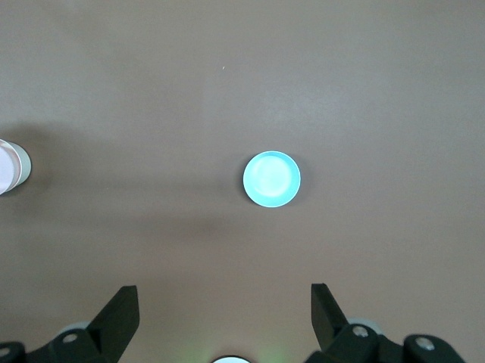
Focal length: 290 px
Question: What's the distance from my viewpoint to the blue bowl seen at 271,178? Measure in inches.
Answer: Looks like 25.8 in.

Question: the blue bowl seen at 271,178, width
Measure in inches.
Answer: Best guess: 4.8 in.

